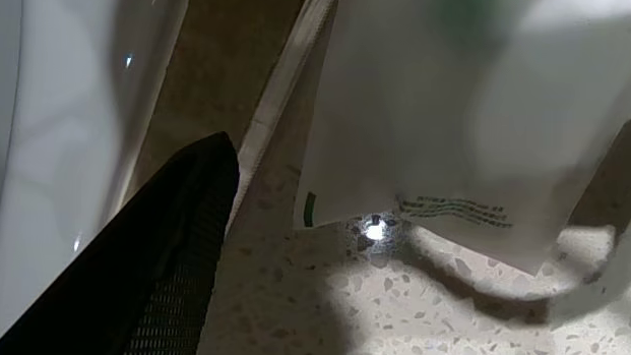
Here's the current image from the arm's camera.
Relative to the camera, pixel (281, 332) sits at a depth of 0.18 meters.
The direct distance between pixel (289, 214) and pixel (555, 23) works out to 0.08 meters.
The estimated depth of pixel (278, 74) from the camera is 0.15 meters.
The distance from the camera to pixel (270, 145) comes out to 0.16 meters.
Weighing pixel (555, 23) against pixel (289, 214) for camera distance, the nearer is pixel (555, 23).
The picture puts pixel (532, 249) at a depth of 0.15 meters.
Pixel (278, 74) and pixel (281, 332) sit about 0.07 meters from each other.
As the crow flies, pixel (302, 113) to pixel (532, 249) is 0.06 meters.
